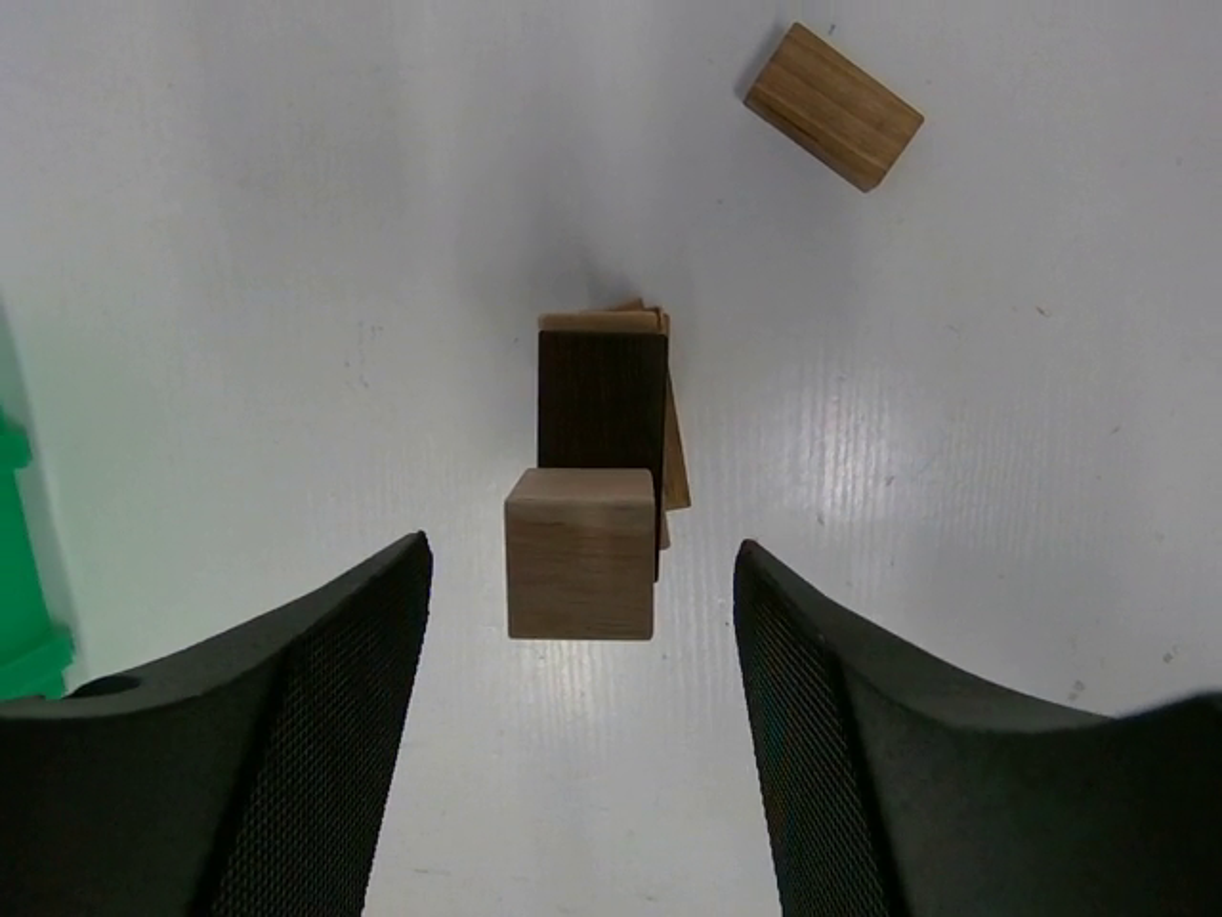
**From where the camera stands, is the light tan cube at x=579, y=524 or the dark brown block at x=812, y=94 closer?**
Should be the light tan cube.

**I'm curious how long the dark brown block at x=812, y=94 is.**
Best guess, 5.9 cm.

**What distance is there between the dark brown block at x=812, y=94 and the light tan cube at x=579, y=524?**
They're about 20.7 cm apart.

